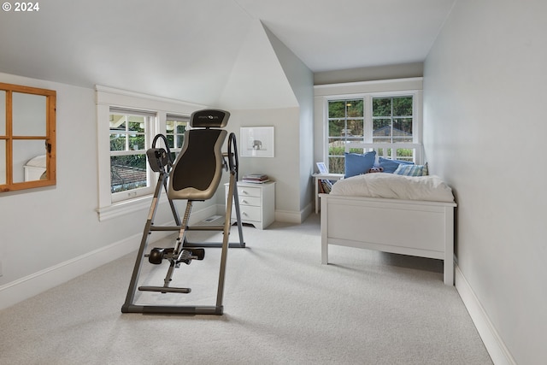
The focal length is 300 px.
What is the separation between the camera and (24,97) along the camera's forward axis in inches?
88.9

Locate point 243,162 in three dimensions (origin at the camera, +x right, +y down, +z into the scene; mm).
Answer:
(-490, -317, 4777)

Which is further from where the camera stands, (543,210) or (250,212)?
(250,212)

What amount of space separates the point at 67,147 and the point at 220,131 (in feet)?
4.38

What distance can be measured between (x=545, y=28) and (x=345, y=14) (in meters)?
2.15

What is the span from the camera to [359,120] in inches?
199

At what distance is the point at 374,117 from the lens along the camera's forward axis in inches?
195

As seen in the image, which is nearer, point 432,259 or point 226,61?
point 432,259

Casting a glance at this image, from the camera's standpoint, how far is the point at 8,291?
2.16 meters

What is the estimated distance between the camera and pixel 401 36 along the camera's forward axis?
3539 mm

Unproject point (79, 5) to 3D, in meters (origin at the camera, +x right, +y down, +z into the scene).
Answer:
(-1.34, -1.22, 2.05)

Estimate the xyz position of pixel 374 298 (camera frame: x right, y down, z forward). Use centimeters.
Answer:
(77, 88, 225)

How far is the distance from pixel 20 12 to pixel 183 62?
1.56 meters

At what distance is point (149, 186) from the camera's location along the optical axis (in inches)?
148

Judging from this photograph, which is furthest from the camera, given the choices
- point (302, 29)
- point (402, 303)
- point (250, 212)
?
point (250, 212)

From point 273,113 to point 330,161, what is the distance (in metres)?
1.44

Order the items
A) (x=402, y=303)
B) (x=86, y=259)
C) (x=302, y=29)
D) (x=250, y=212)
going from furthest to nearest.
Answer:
(x=250, y=212), (x=302, y=29), (x=86, y=259), (x=402, y=303)

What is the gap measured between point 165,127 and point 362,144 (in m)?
3.09

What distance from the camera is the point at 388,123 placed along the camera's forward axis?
490 cm

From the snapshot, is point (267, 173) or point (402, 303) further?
point (267, 173)

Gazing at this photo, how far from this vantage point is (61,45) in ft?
7.34

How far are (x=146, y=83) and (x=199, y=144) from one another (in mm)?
1193

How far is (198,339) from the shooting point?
5.86 feet
